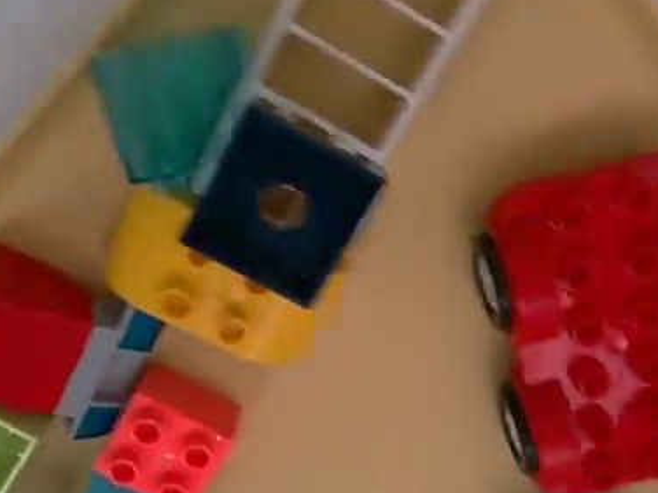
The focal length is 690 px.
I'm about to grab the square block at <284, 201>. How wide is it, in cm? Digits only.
3.1
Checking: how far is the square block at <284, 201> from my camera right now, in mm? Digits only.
147
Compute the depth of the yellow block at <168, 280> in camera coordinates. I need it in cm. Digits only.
18.4
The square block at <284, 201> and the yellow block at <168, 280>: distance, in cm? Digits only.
5.1
